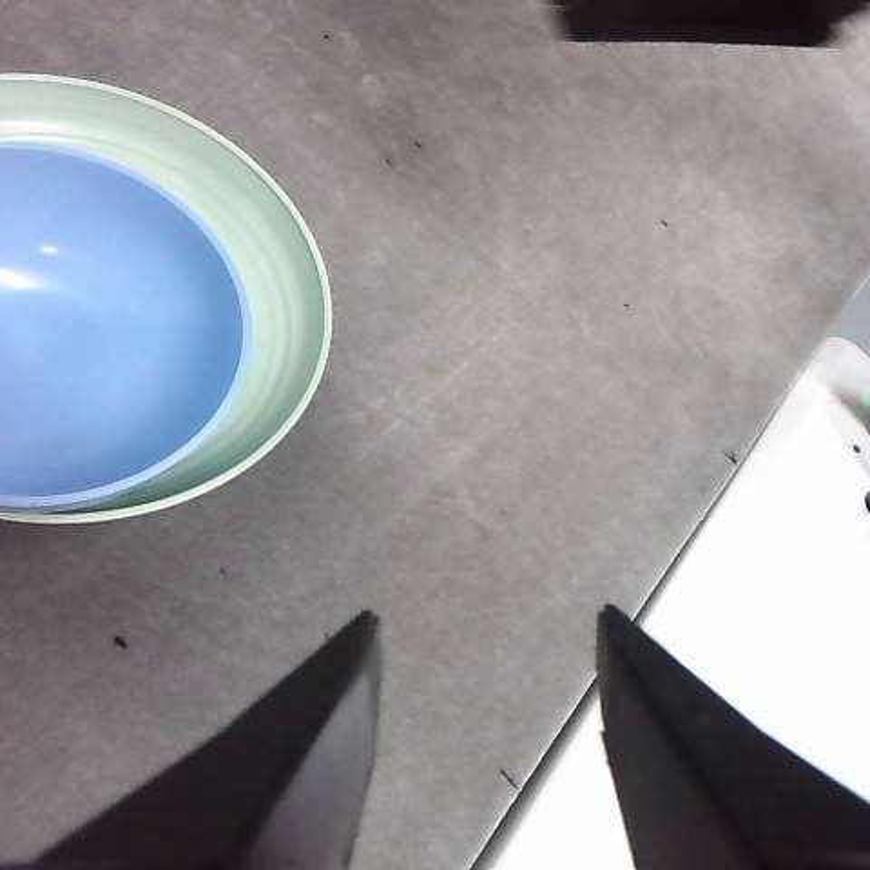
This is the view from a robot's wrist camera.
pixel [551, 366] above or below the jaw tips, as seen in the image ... Above.
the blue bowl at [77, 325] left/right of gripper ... Left.
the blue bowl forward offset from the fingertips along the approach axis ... 8 inches.
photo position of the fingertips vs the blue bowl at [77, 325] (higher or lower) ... Lower.
